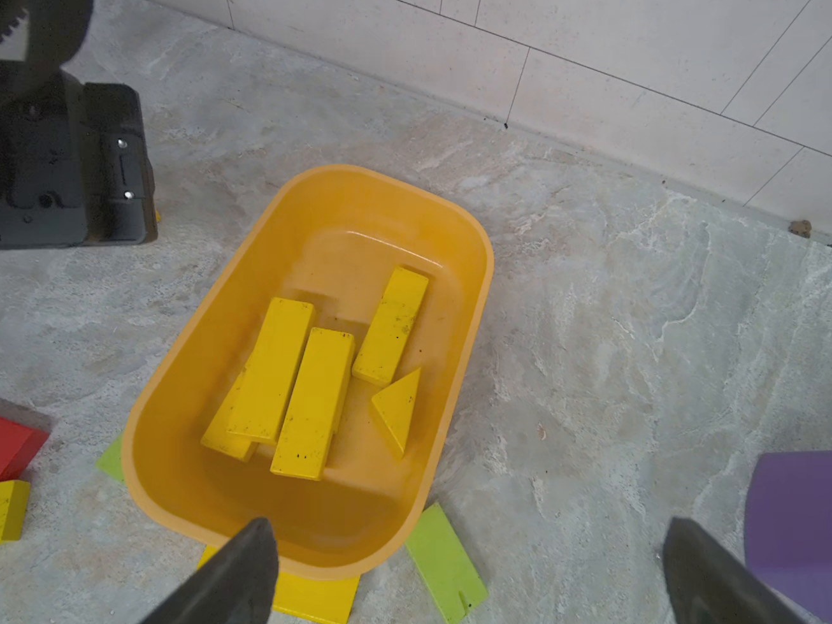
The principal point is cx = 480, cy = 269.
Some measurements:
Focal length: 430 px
quick one: x, y, z of the yellow bar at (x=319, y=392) from the camera in centimetres? axes x right, y down, z forward.
Answer:
(-10.0, 6.3, 28.4)
